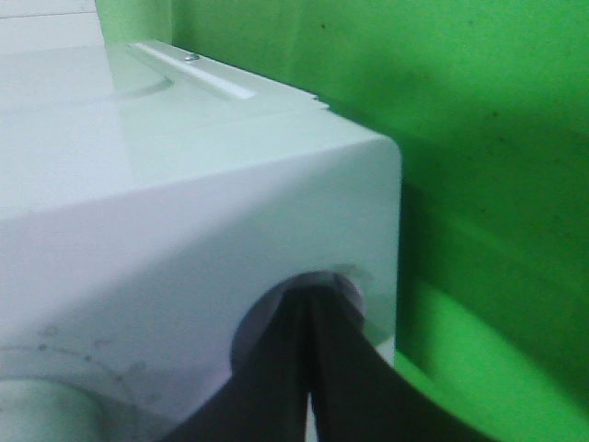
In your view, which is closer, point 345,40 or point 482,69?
point 482,69

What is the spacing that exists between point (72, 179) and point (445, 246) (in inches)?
3.58

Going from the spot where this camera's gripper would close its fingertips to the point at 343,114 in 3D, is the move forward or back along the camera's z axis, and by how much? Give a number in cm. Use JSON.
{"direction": "forward", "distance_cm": 3.0}

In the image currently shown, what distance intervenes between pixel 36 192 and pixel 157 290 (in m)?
0.027

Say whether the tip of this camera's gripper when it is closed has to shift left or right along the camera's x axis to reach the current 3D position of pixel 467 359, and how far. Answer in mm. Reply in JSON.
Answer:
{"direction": "right", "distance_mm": 47}

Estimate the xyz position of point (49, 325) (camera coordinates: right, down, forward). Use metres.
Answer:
(-0.042, 0.021, 0.080)

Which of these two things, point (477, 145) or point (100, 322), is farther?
point (477, 145)

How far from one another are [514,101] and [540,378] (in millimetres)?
63

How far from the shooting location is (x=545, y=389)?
106mm

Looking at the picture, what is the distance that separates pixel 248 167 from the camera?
91mm

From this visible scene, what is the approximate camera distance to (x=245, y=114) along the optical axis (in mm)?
128

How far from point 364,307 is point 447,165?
0.134 feet

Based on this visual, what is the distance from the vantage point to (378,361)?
8.3 cm

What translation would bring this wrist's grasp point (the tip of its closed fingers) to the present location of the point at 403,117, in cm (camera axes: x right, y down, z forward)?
(2.9, -5.5, 0.5)

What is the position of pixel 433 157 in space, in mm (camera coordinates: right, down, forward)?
(36, -12, 119)

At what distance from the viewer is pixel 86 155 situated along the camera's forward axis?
0.100 meters

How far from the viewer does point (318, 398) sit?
0.299 feet

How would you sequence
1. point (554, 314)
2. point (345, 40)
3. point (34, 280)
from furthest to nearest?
point (345, 40) > point (554, 314) > point (34, 280)

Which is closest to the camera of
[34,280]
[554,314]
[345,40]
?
[34,280]

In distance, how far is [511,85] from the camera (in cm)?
9.6

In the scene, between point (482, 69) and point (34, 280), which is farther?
point (482, 69)

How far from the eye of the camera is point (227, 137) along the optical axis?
10.9 cm

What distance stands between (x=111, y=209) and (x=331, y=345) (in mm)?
47

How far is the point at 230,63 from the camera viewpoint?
8.90 inches

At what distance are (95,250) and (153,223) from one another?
0.41 inches

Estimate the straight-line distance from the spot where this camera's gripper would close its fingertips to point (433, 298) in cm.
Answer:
4.2

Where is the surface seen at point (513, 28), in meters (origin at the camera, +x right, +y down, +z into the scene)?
(0.044, -0.035, 0.093)
